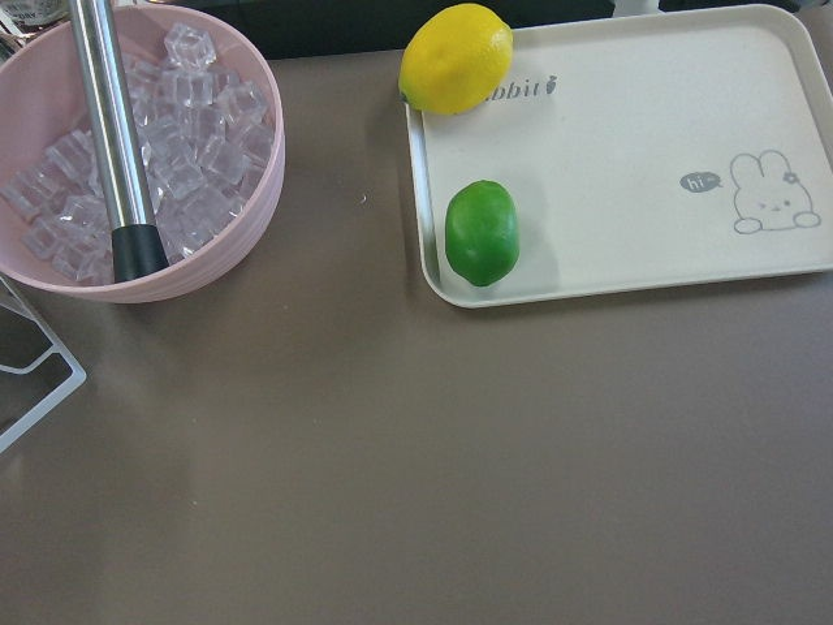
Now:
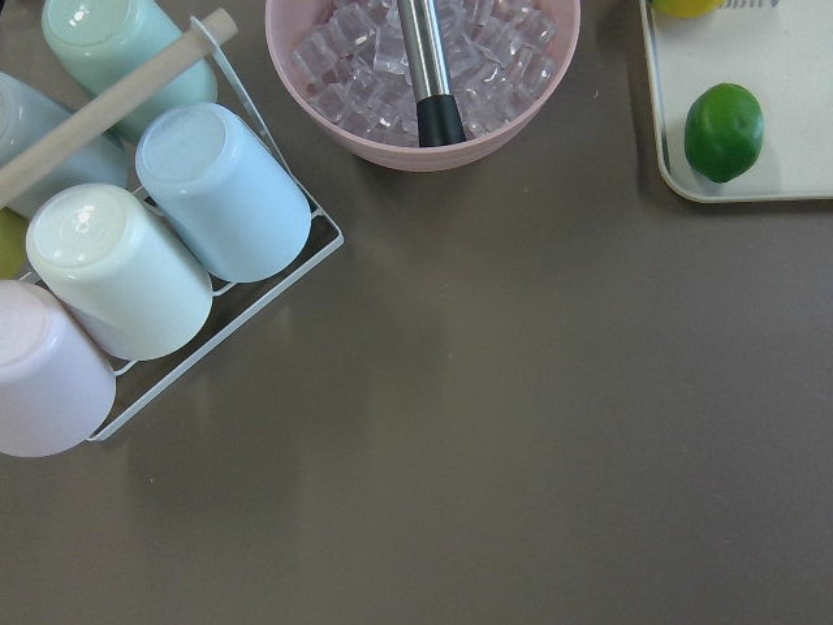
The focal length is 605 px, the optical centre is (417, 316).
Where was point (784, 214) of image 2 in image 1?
[564, 313]
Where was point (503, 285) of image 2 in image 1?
[257, 416]
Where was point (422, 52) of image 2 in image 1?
[114, 181]
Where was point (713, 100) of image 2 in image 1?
[463, 202]
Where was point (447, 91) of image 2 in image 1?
[143, 220]
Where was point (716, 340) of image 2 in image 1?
[491, 462]
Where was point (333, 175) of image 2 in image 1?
[82, 305]
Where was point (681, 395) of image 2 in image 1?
[452, 530]
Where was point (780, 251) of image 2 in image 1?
[561, 356]
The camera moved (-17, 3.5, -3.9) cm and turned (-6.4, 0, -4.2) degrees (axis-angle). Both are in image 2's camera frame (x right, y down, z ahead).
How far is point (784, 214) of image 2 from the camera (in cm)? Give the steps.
Match in image 1: (564, 313)
Lens distortion: small
Corrected for the turn = (564, 313) rotated by (6.4, 0, 4.2) degrees = (567, 256)
Parallax in x = 567 - 784 = -217 px
Pixels from centre = 567 - 417 = 150 px
Depth = (focal length * move right - pixels from centre * move ahead) / parallax = (605 * (-17) - 150 * (-3.9)) / (-217) = (-10285 - (-585)) / (-217) = -9700 / (-217) = 44.7 cm
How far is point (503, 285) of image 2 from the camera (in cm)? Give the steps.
Match in image 1: (257, 416)
Lens distortion: small
Corrected for the turn = (257, 416) rotated by (6.4, 0, 4.2) degrees = (254, 336)
Parallax in x = 254 - 503 = -249 px
Pixels from centre = 254 - 417 = -163 px
Depth = (focal length * move right - pixels from centre * move ahead) / parallax = (605 * (-17) - (-163) * (-3.9)) / (-249) = (-10285 - 635.7) / (-249) = -10920.7 / (-249) = 43.9 cm
